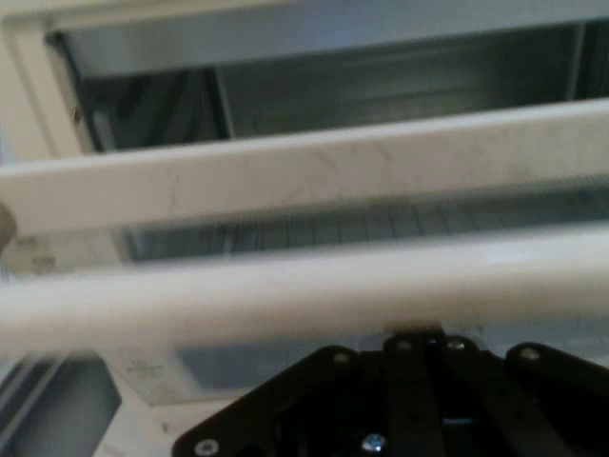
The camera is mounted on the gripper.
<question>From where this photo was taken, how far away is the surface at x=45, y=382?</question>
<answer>I'd estimate 53.6 centimetres.</answer>
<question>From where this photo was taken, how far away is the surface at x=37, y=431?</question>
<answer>I'd estimate 49.5 centimetres.</answer>
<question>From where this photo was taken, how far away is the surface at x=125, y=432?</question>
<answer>I'd estimate 42.3 centimetres.</answer>
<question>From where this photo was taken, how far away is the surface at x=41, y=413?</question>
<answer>I'd estimate 50.9 centimetres.</answer>
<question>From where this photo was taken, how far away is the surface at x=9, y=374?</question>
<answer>I'd estimate 50.3 centimetres.</answer>
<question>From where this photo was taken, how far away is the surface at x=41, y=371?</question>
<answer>I'd estimate 53.9 centimetres.</answer>
